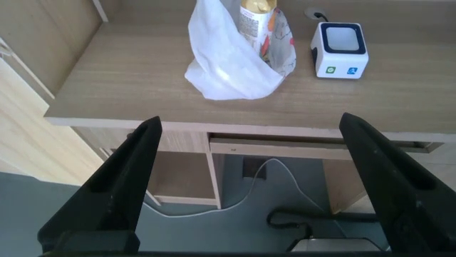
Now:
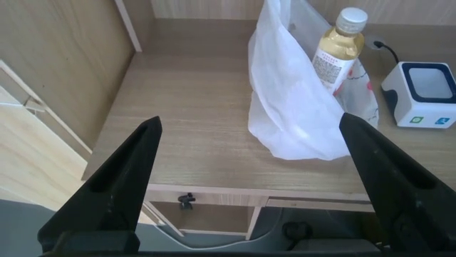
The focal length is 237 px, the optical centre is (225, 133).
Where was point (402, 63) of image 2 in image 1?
[321, 23]
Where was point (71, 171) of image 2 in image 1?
[45, 125]
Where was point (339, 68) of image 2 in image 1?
[257, 22]
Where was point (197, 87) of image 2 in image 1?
[152, 48]
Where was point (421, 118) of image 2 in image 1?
[334, 68]
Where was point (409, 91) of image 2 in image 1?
[323, 44]
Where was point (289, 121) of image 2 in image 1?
[213, 65]
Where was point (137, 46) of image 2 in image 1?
[103, 16]
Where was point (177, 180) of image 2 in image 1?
[123, 116]
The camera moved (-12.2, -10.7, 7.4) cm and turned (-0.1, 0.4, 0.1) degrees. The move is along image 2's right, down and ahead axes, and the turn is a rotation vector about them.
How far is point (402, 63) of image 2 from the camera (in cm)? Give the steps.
In image 1: (321, 23)
Lens distortion: small
Corrected for the turn = (321, 23) rotated by (0.1, -0.4, -0.1) degrees = (319, 23)
Shift in x = 319 − 402 = -83 px
Pixels from centre = 319 − 225 = 94 px
Depth = (focal length × move right − pixels from centre × move ahead) / shift = (237 × (-12.2) − 94 × 7.4) / (-83) = (-2891.4 − 695.6) / (-83) = -3587 / (-83) = 43.2 cm
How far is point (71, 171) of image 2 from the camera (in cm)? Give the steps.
In image 1: (45, 125)
Lens distortion: small
Corrected for the turn = (45, 125) rotated by (0.1, -0.4, -0.1) degrees = (42, 125)
Shift in y = 125 − 171 = -46 px
Pixels from centre = 125 − 133 = -8 px
Depth = (focal length × move down − pixels from centre × move ahead) / shift = (237 × (-10.7) − (-8) × 7.4) / (-46) = (-2535.9 − (-59.2)) / (-46) = -2476.7 / (-46) = 53.8 cm
